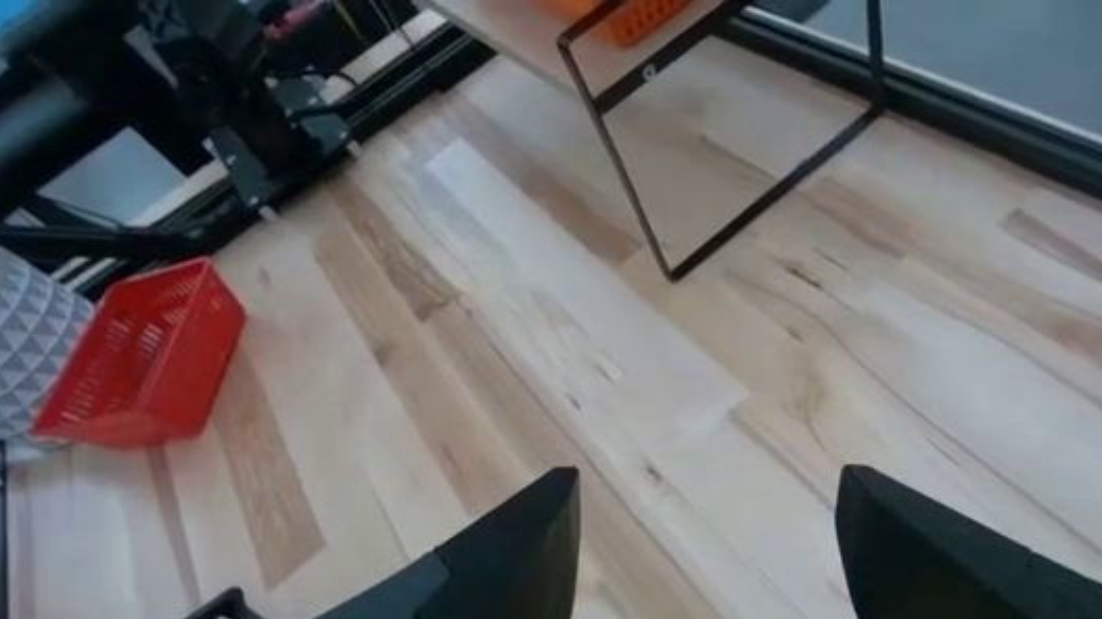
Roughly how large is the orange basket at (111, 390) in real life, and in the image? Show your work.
Real size ~ 16.3 cm
Edge pixels: (106, 445), (208, 262)
Size in the image = sqrt((208 - 106)**2 + (445 - 262)**2) = 210 px
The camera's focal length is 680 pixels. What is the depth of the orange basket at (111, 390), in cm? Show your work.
Depth = focal length * real size / size in the image = 680 * 16.3 / 210 = 52.8 cm
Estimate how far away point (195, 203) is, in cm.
71.2
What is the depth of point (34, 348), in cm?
53.1
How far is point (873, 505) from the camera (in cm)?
9.1
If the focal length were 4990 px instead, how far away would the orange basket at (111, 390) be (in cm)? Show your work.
Depth = focal length * real size / size in the image = 4990 * 16.3 / 210 = 387.3 cm
